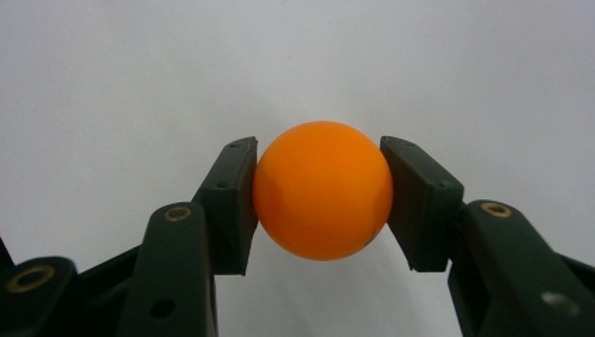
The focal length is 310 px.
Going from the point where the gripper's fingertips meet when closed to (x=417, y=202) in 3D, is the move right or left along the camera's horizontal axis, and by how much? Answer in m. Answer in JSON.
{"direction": "right", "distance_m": 0.023}

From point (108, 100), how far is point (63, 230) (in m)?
0.092

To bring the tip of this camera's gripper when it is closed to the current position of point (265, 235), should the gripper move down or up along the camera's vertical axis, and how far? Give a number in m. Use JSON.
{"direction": "down", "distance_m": 0.031}

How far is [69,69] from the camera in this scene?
204 millimetres

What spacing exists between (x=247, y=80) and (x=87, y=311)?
14.9 centimetres

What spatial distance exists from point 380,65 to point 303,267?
124 millimetres

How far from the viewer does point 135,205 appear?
0.193 m

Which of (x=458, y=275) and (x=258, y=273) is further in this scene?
(x=258, y=273)

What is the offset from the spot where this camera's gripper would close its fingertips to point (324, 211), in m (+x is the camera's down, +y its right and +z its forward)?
(0.004, -0.001, -0.025)

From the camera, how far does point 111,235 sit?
195 millimetres

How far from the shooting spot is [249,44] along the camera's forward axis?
18.6 cm

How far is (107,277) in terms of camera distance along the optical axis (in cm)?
6.7

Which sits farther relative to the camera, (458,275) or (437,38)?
(437,38)

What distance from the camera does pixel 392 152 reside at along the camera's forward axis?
0.100 metres

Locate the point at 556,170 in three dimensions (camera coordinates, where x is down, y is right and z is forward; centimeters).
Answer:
(0.1, 13.6, 15.8)

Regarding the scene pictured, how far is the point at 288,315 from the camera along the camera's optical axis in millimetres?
177

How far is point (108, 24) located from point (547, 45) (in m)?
0.263

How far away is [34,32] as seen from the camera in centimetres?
20.9

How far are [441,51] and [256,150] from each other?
125 millimetres

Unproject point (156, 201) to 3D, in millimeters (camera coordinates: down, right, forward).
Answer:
(20, -88, 191)

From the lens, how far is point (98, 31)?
20.2cm

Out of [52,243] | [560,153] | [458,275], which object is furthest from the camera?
[52,243]

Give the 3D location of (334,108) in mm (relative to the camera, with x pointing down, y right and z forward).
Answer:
(-35, 22, 177)

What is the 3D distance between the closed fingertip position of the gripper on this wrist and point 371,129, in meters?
0.076

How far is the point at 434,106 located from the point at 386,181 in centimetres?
9.8

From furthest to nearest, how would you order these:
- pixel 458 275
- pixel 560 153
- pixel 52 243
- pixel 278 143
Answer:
pixel 52 243, pixel 560 153, pixel 278 143, pixel 458 275

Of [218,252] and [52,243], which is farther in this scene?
[52,243]
